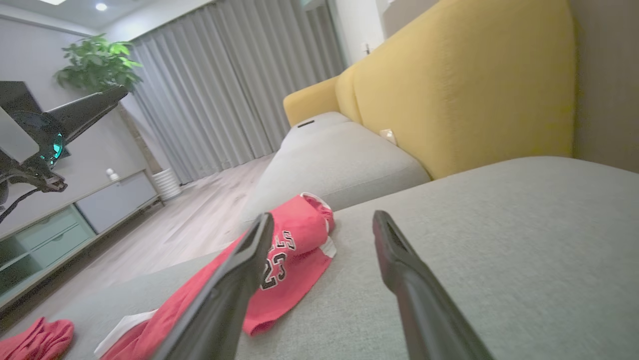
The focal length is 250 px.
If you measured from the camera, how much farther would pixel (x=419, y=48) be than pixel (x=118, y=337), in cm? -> about 28.5 cm
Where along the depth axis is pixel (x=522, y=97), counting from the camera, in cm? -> about 49.8 cm
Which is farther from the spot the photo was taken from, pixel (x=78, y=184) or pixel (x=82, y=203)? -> pixel (x=78, y=184)
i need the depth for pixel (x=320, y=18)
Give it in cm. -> about 321.3 cm
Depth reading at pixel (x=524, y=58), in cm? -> about 46.8 cm
